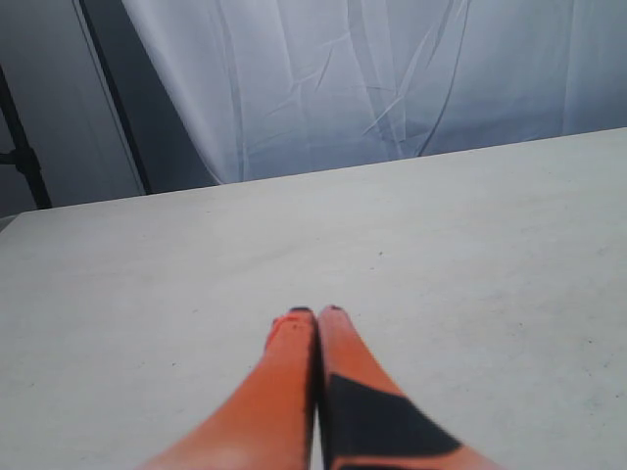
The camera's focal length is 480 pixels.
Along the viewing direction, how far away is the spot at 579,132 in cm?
Along the camera's viewing axis, the spot at 579,132 is 76.4 centimeters out.
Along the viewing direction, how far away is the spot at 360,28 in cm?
Along the camera's viewing axis, the spot at 360,28 is 69.5 centimeters out.
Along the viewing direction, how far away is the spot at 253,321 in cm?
Along the camera's viewing axis, the spot at 253,321 is 42.8 centimeters out.
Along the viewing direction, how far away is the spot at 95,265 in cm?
Along the camera's viewing axis, the spot at 95,265 is 55.0 centimeters out.
